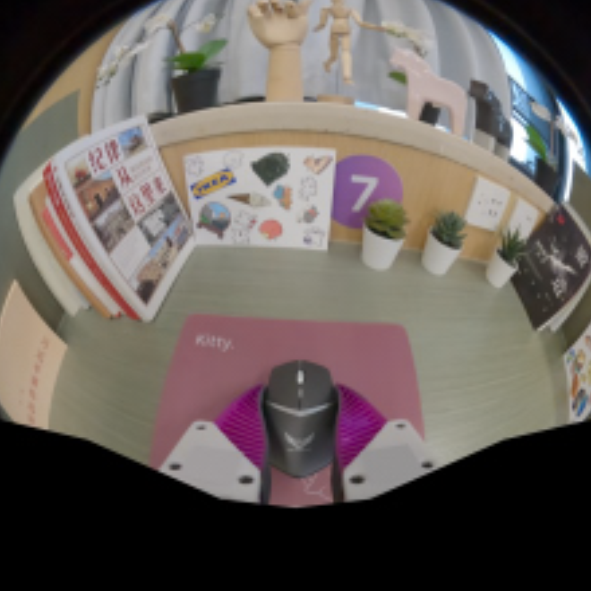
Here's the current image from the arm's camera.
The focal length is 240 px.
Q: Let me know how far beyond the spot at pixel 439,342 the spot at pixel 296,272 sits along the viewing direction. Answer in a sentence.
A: The camera's distance to the spot at pixel 296,272 is greater than its distance to the spot at pixel 439,342 by 3.0 in.
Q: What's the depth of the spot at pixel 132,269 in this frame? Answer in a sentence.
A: The spot at pixel 132,269 has a depth from the camera of 9.0 in.
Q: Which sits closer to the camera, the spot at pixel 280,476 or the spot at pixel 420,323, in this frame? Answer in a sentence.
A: Out of the spot at pixel 280,476 and the spot at pixel 420,323, closest to the camera is the spot at pixel 280,476.
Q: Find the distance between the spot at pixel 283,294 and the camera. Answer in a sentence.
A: Looking through the camera, the spot at pixel 283,294 is about 11.5 in away.
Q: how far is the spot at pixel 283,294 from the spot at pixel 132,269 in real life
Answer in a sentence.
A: The real-world distance between the spot at pixel 132,269 and the spot at pixel 283,294 is approximately 7.5 in.
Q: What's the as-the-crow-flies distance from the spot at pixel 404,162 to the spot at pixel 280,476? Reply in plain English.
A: Straight-line distance, the spot at pixel 404,162 to the spot at pixel 280,476: 15.0 in.
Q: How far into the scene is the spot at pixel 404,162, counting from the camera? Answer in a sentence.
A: The camera is separated from the spot at pixel 404,162 by 10.0 in.
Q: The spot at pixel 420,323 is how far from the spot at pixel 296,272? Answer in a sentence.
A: Measured point to point, the spot at pixel 296,272 and the spot at pixel 420,323 are 6.9 in apart.
